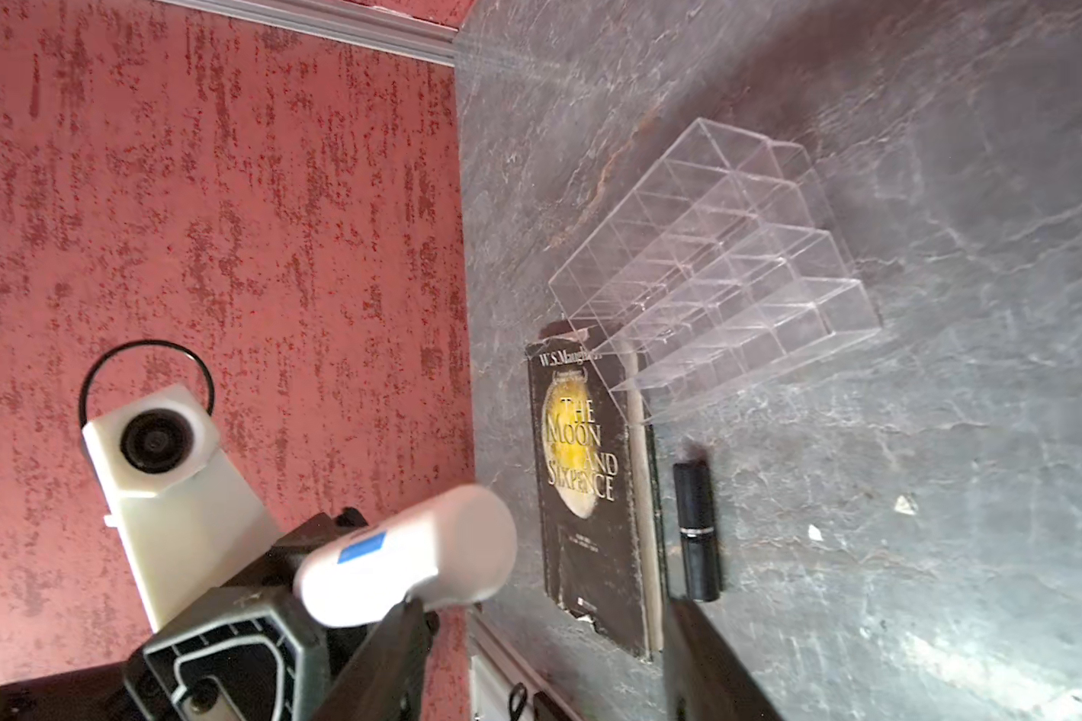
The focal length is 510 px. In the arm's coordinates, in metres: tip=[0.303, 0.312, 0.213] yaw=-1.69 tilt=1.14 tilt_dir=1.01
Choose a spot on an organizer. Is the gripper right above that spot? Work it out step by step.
Organizer: pixel (708, 264)
Where the gripper would land: (1033, 478)
Error right in the image ≈ -0.152 m
Error up in the image ≈ 0.082 m
Image right, in the arm's axes = (cos(yaw), sin(yaw)) = (cos(-1.69), sin(-1.69)) = (-0.119, -0.993)
Image up, in the arm's axes = (-sin(yaw), cos(yaw)) = (0.993, -0.119)
Move = error right × image right + error up × image up = -0.152 × (-0.119, -0.993) + 0.082 × (0.993, -0.119) = (0.100, 0.141) m
Target = tip + move = (0.303, 0.312) + (0.100, 0.141) = (0.403, 0.453) m
Length of the move = √(0.100² + 0.141²) = 0.173 m
Lined up (within 0.02 m)? 0.173 ≥ 0.02, so no
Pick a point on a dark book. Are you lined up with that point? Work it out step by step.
Dark book: pixel (585, 479)
Where the gripper would land: (1033, 478)
Error right in the image ≈ -0.256 m
Error up in the image ≈ -0.070 m
Image right, in the arm's axes = (cos(yaw), sin(yaw)) = (cos(-1.69), sin(-1.69)) = (-0.119, -0.993)
Image up, in the arm's axes = (-sin(yaw), cos(yaw)) = (0.993, -0.119)
Move = error right × image right + error up × image up = -0.256 × (-0.119, -0.993) + (-0.070) × (0.993, -0.119) = (-0.039, 0.263) m
Target = tip + move = (0.303, 0.312) + (-0.039, 0.263) = (0.264, 0.575) m
Length of the move = √((-0.039)² + 0.263²) = 0.266 m
Lined up (within 0.02 m)? 0.266 ≥ 0.02, so no
